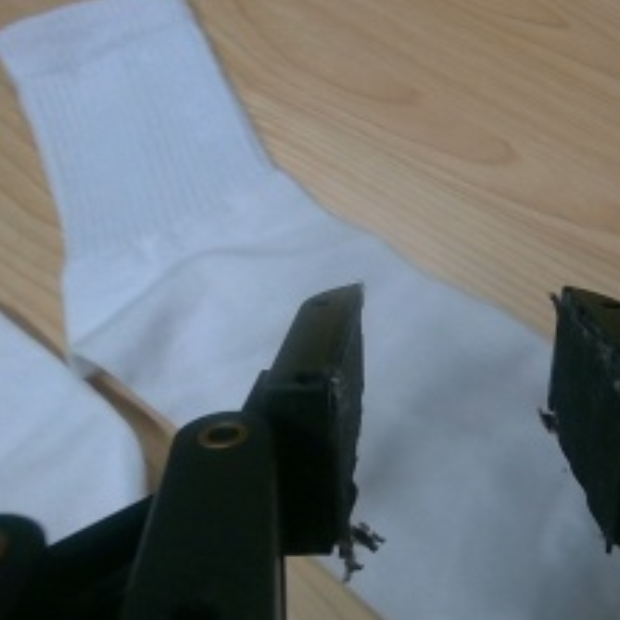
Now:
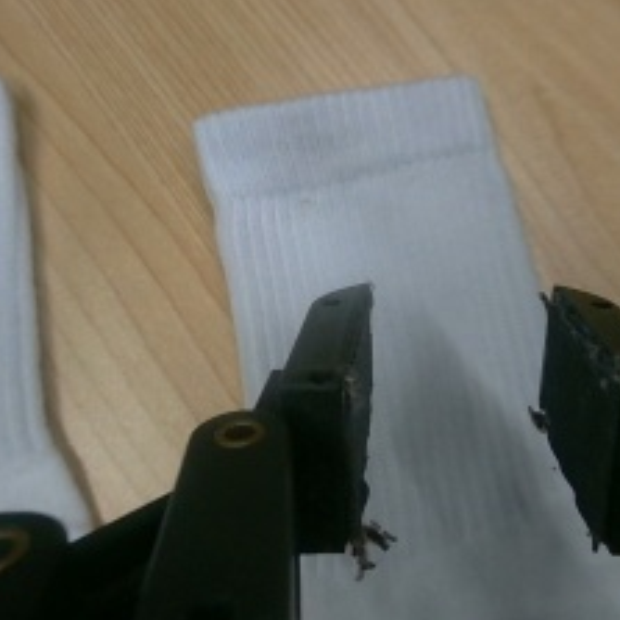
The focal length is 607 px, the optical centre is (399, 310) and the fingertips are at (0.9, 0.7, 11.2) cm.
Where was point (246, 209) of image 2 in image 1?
[37, 85]
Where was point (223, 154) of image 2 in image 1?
[14, 51]
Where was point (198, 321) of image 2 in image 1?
[19, 157]
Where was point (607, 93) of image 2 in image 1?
out of view
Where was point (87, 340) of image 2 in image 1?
out of view
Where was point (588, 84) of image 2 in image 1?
out of view
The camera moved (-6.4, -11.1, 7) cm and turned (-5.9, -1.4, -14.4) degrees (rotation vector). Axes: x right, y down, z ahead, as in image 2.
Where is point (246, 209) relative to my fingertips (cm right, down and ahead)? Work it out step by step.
Match in image 1: (37, 85)
Lens distortion: small
Without the rotation = (37, 85) rotated by (5.9, 1.4, 14.4) degrees = (116, -71)
Disparity in y = -71 - 209 = -280 px
Pixels from centre = -71 - 310 = -381 px
Depth = (focal length × move down - pixels from centre × move ahead) / disparity = (607 × (-11.1) - (-381) × 7) / (-280) = (-6737.7 - (-2667)) / (-280) = -4070.7 / (-280) = 14.5 cm
Right of the camera = (x - centre x) × depth / focal length = (246 - 399) × 14.5 / 607 = -3.7 cm
Down from the camera = (y - centre y) × depth / focal length = (209 - 310) × 14.5 / 607 = -2.4 cm
From the fingertips = (right, down, depth) - fingertips = (-3.7, -2.4, 14.5) - (0.9, 0.7, 11.2) = (-4.6, -3.1, 3.3) cm
Would closing now pinch that exact spot? no
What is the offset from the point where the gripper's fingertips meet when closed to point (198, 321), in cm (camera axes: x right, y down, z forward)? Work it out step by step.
Match in image 1: (19, 157)
Lens distortion: small
Without the rotation = (19, 157) rotated by (5.9, 1.4, 14.4) degrees = (83, 0)
Disparity in y = 0 - 321 = -321 px
Pixels from centre = 0 - 310 = -310 px
Depth = (focal length × move down - pixels from centre × move ahead) / disparity = (607 × (-11.1) - (-310) × 7) / (-321) = (-6737.7 - (-2170)) / (-321) = -4567.7 / (-321) = 14.2 cm
Right of the camera = (x - centre x) × depth / focal length = (198 - 399) × 14.2 / 607 = -4.7 cm
Down from the camera = (y - centre y) × depth / focal length = (321 - 310) × 14.2 / 607 = 0.3 cm
From the fingertips = (right, down, depth) - fingertips = (-4.7, 0.3, 14.2) - (0.9, 0.7, 11.2) = (-5.6, -0.4, 3.0) cm
Would closing now pinch that exact spot? no
